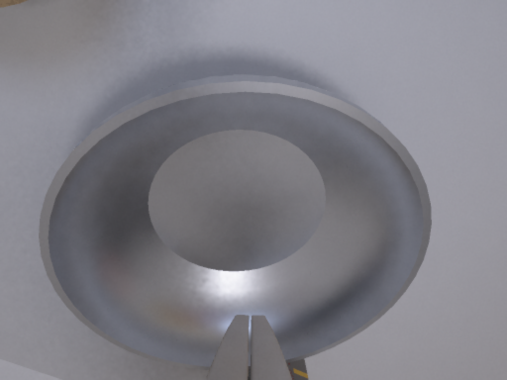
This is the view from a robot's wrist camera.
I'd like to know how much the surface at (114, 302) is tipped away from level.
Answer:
66°.
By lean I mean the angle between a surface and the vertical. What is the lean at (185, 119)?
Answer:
55°.
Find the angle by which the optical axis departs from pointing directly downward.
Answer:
35°.
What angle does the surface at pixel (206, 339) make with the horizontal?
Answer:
67°.
